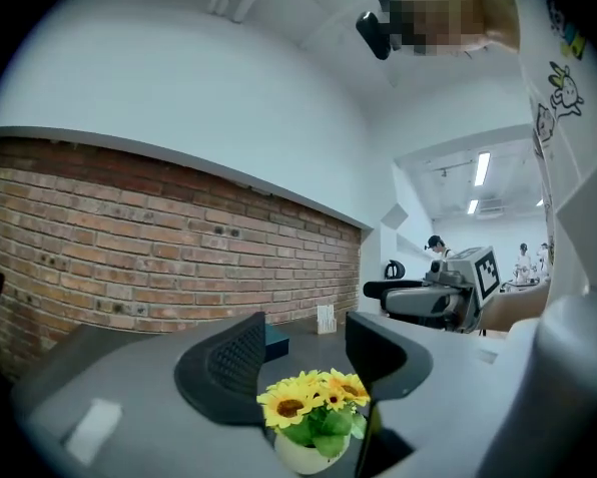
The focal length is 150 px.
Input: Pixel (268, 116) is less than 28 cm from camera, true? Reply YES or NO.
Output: NO.
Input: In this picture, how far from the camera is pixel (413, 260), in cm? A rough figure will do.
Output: Its depth is about 254 cm.
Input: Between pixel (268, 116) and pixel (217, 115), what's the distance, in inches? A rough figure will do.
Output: Somewhere around 10 in.
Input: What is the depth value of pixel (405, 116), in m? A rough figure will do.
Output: Estimated at 1.14 m.
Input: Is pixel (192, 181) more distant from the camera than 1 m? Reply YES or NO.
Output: NO.
